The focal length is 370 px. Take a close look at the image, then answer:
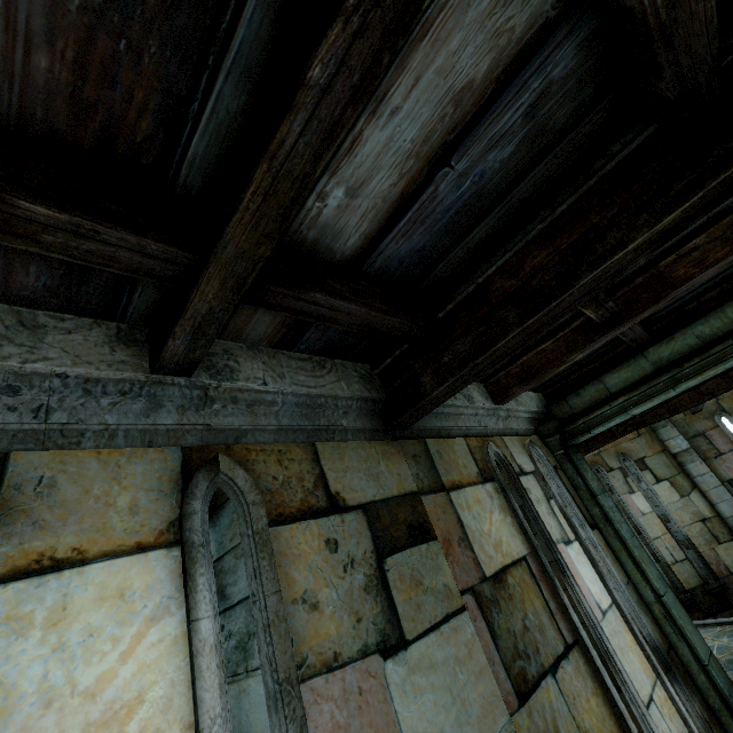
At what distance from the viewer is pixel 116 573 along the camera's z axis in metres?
1.37

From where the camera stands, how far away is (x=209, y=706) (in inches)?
50.3

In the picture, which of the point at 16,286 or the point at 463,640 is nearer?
the point at 16,286

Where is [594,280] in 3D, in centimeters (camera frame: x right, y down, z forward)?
(121, -46, 194)

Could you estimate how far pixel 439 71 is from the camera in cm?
133

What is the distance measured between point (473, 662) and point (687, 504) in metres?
11.6

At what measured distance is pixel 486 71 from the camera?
4.53ft

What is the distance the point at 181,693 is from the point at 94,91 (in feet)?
6.44

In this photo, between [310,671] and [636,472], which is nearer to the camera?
[310,671]

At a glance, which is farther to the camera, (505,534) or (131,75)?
(505,534)

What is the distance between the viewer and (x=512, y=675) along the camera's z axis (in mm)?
2229

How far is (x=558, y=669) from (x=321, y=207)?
3273 mm

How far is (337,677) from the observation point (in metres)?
1.62

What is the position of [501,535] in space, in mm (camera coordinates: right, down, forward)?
(1097, 1377, 2986)

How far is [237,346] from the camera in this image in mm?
2162

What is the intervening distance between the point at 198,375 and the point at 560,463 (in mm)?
4433

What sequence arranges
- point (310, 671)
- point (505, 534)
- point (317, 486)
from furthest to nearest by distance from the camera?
1. point (505, 534)
2. point (317, 486)
3. point (310, 671)

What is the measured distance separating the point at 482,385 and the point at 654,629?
9.58 ft

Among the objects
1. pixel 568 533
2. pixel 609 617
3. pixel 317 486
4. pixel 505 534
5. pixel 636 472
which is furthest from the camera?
pixel 636 472

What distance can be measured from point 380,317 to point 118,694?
1823 mm

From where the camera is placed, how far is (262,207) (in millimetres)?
1218

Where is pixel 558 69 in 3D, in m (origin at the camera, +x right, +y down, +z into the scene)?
(0.77, -1.19, 1.47)

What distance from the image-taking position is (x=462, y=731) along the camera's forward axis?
183 cm
